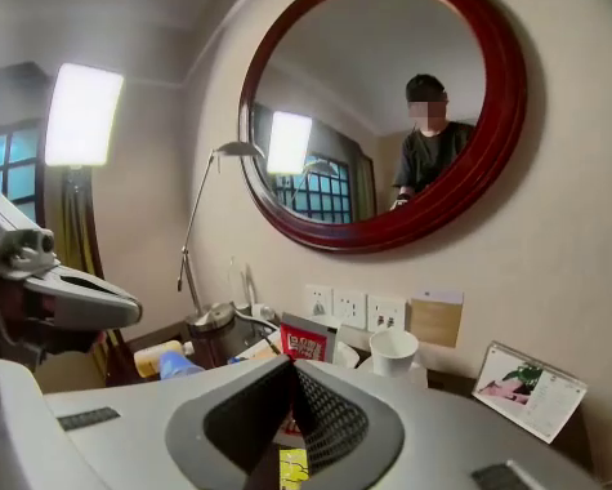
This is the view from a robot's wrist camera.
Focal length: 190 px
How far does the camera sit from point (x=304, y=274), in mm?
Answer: I'd estimate 553 millimeters.
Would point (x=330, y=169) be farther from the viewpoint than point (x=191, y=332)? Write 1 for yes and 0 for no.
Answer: 0
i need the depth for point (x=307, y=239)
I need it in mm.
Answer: It's about 505 millimeters away.
